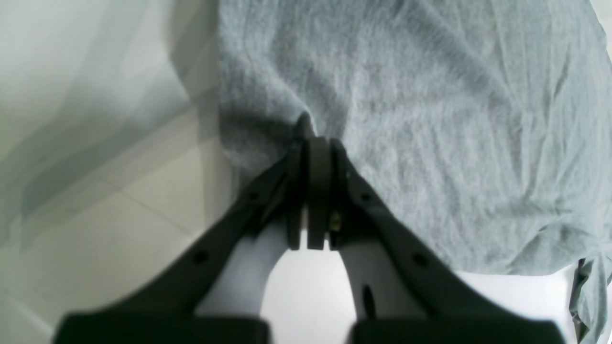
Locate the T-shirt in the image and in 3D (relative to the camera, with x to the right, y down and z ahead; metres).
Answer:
(431,119), at (0.077, -0.036, 0.167)

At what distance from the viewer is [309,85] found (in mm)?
123

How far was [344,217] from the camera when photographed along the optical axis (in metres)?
0.090

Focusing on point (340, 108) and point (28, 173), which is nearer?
point (28, 173)

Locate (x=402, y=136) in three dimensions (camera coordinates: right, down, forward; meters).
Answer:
(0.053, -0.023, 0.152)

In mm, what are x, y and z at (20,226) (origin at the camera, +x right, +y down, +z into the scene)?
(-87, 16, 76)

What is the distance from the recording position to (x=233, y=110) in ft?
0.344

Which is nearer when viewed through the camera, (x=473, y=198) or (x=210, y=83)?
(x=210, y=83)

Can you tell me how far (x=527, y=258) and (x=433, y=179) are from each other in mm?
134

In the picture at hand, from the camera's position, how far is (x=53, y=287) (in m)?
0.079

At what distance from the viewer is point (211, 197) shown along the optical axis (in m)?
0.100

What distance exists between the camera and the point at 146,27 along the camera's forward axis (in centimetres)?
9.3

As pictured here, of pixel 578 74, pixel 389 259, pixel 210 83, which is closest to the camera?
pixel 389 259

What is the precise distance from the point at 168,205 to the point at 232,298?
1.83 inches

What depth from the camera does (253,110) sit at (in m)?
0.108

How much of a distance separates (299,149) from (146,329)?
0.069 meters

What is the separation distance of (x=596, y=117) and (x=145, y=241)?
52.7 centimetres

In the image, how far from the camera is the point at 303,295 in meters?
0.118
